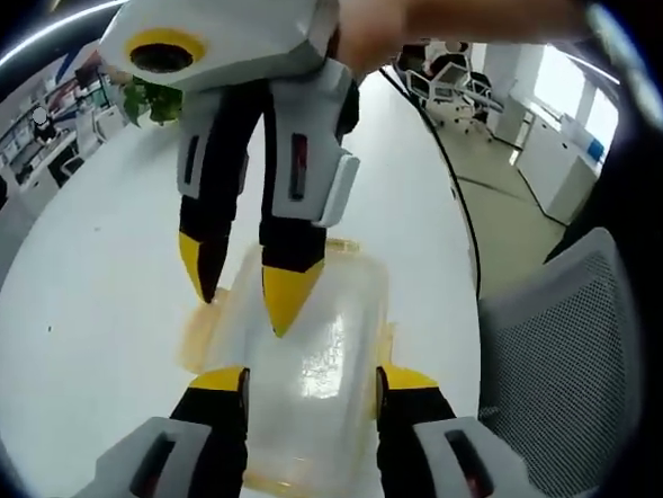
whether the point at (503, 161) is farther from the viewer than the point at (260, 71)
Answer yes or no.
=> Yes
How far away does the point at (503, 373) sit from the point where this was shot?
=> 7.4 inches.
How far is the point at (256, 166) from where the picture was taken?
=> About 14.8 inches.
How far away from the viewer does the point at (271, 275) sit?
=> Roughly 4.3 inches.
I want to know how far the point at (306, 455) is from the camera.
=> It's roughly 5.5 inches from the lens.
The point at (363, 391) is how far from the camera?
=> I'd estimate 7.1 inches.
